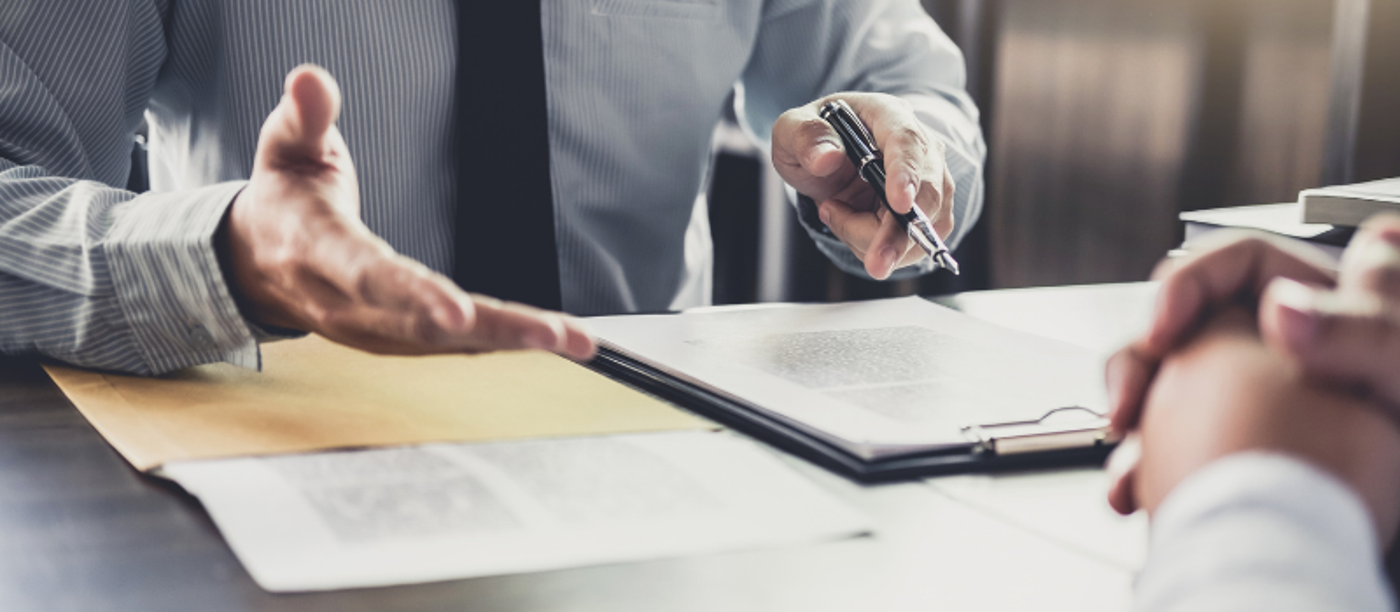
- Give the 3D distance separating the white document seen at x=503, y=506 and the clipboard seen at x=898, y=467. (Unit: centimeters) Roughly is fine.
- Close to 18 cm.
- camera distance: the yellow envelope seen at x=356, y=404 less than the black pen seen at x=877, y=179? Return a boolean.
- true
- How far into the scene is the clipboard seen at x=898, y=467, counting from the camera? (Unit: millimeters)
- Roughly 719 mm from the viewpoint.
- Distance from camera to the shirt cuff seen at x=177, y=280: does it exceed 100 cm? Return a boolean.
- false
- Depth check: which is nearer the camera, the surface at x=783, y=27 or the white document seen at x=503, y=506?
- Closer: the white document seen at x=503, y=506
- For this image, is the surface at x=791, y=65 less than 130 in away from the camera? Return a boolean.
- true
